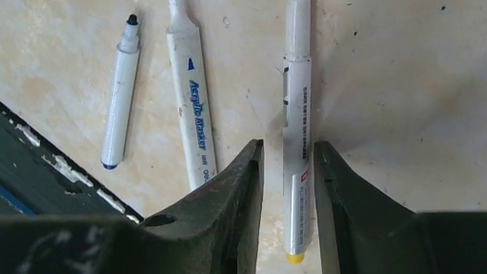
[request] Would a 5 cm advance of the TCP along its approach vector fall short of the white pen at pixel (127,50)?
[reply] No.
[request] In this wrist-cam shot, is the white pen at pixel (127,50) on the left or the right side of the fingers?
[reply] Left.
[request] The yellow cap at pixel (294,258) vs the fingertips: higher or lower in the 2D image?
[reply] Lower.
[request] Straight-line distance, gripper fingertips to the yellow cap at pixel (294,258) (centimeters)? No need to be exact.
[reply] Around 6 cm.
